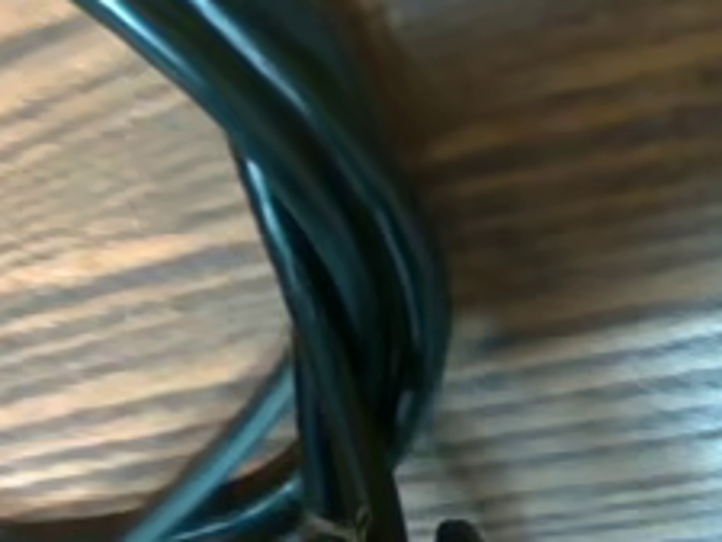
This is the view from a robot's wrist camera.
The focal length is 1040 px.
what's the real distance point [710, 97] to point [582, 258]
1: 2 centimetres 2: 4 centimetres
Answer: 1: 2 centimetres
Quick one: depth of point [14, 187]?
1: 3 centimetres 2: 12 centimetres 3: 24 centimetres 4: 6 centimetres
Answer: 2: 12 centimetres
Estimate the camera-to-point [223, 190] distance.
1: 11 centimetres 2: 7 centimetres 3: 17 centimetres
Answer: 1: 11 centimetres
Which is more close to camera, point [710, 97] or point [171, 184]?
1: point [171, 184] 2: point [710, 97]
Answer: 2: point [710, 97]
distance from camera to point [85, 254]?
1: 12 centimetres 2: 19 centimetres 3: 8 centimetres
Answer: 1: 12 centimetres
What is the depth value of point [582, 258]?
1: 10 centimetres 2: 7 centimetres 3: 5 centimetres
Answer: 1: 10 centimetres
